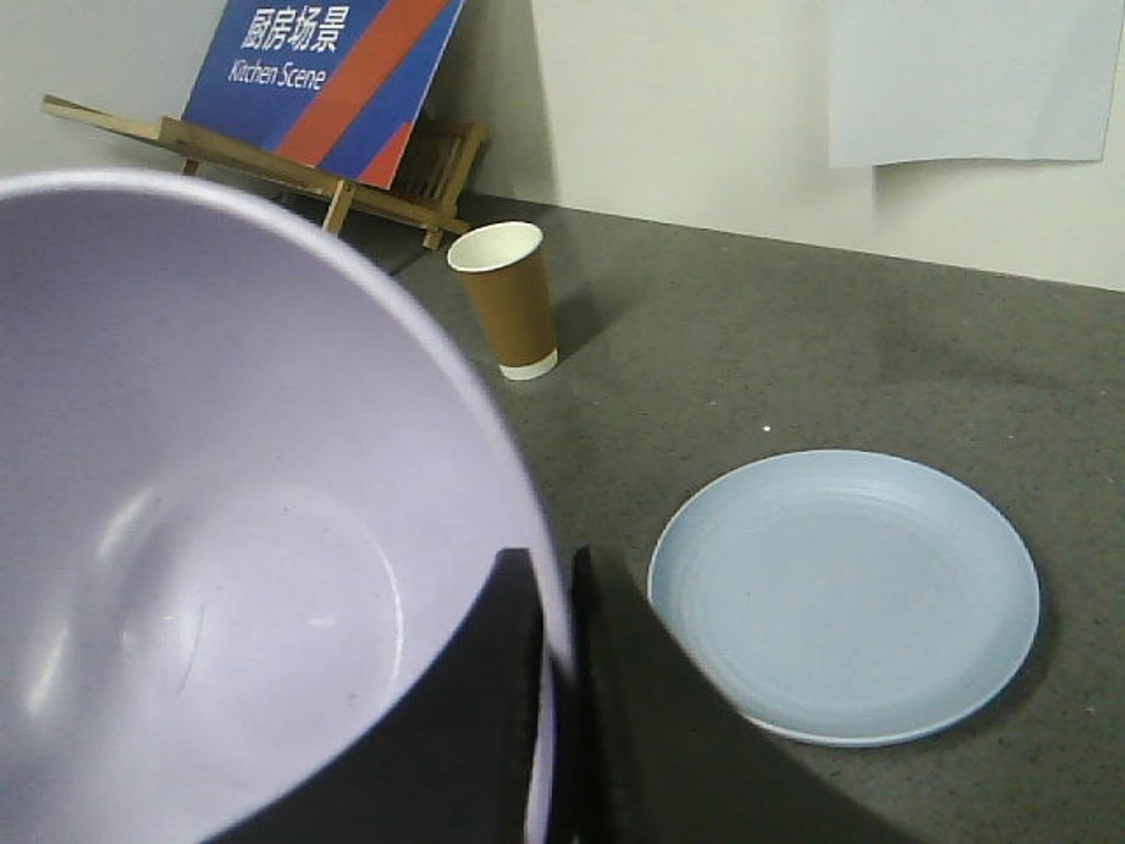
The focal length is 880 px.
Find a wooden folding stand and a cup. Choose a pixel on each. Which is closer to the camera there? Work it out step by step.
Wooden folding stand: at (440, 157), depth ≈ 111.9 cm
Cup: at (498, 259), depth ≈ 79.7 cm
Depths: 79.7 < 111.9
Answer: cup
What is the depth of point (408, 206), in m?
1.049
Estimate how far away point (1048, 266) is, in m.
0.757
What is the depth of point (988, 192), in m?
0.755
